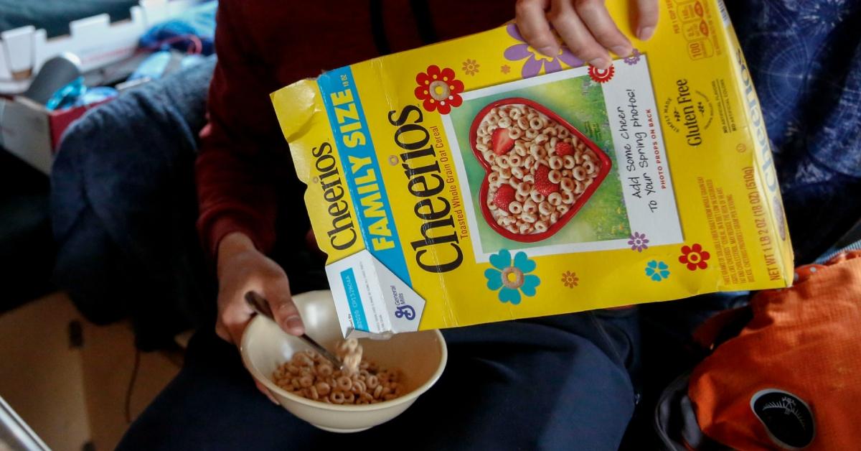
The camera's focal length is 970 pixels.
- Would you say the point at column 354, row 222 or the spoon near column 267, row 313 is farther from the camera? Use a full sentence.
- For the point at column 354, row 222 versus the spoon near column 267, row 313, the deeper object is the spoon near column 267, row 313.
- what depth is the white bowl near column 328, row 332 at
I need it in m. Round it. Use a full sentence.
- The white bowl near column 328, row 332 has a depth from the camera of 0.82 metres.
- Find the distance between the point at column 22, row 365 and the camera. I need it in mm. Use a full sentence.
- Relative to the camera, the point at column 22, row 365 sits at a depth of 1228 millimetres.
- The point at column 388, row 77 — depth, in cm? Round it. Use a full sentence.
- The point at column 388, row 77 lies at roughly 64 centimetres from the camera.
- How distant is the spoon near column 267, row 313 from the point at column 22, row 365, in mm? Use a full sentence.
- The 3D distance between the point at column 22, row 365 and the spoon near column 267, row 313 comes to 594 millimetres.
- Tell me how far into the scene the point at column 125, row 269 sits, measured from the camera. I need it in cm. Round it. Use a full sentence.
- Looking through the camera, the point at column 125, row 269 is about 113 centimetres away.
